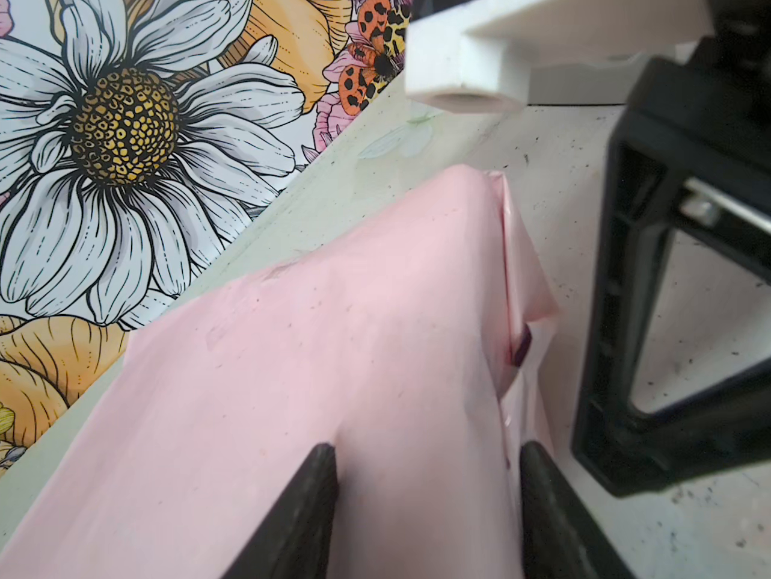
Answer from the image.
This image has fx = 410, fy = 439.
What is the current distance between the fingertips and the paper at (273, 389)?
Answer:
~58 millimetres.
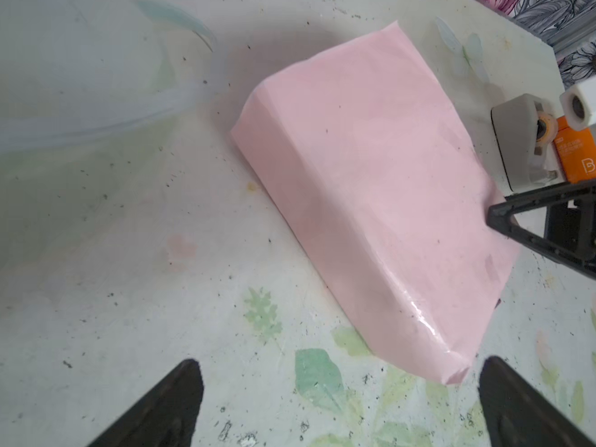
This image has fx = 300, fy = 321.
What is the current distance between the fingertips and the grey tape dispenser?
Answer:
~407 millimetres.
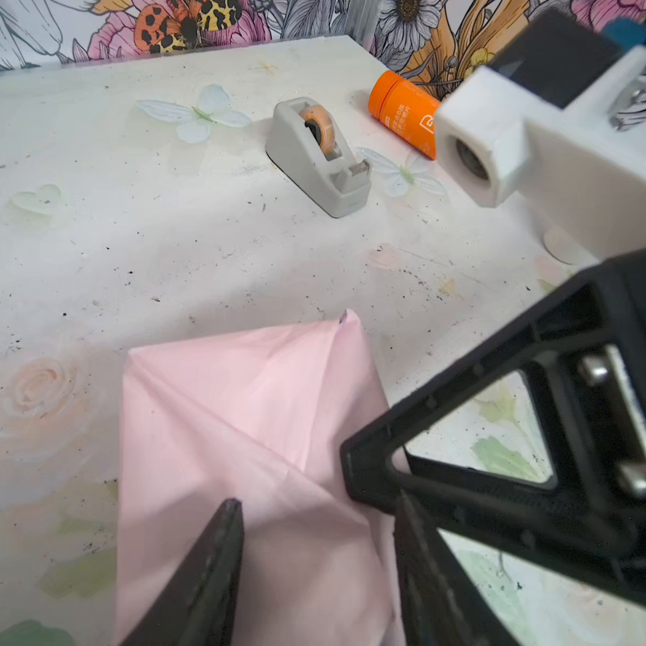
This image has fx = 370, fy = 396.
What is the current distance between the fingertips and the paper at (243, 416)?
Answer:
~36 millimetres.
